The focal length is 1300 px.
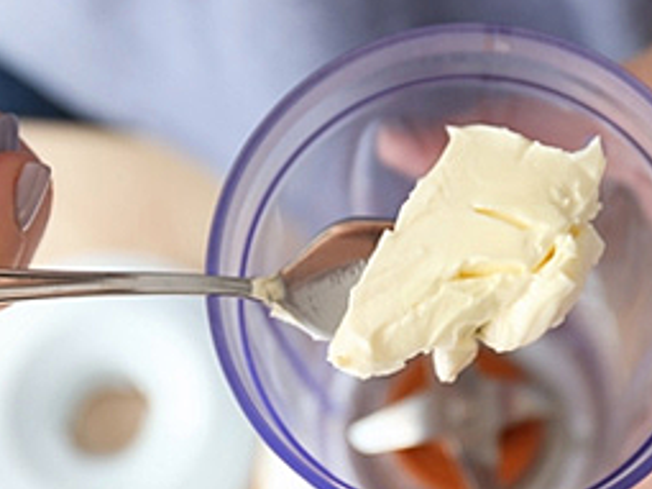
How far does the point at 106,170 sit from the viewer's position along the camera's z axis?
22.3 inches

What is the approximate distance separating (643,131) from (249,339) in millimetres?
119

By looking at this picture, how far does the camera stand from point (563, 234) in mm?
304

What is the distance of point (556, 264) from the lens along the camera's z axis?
0.99 feet

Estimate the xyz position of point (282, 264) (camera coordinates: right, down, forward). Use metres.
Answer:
(-0.01, 0.01, 0.34)

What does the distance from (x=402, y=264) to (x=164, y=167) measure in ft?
0.94

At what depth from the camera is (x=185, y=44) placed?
529 mm

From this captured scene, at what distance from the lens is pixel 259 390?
326 millimetres

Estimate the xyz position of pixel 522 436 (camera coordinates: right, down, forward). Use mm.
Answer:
(69, 67, 452)

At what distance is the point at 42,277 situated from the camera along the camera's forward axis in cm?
29

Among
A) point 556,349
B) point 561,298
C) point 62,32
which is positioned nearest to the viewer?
point 561,298

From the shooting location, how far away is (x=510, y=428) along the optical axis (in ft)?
1.49

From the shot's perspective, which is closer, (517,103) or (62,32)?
(517,103)

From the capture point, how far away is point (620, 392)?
16.0 inches

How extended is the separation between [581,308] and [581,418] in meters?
0.05

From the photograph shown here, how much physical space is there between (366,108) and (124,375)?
0.80 feet

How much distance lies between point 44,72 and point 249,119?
0.11 m

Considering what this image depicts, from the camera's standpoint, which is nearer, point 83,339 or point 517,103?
point 517,103

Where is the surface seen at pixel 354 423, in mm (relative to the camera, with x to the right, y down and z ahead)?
(9, 57, 413)

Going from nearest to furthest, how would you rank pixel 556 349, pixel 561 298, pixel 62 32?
pixel 561 298
pixel 556 349
pixel 62 32

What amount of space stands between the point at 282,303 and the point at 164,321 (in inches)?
9.0

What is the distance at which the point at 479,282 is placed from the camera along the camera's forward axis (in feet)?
1.01

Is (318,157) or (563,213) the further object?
(318,157)
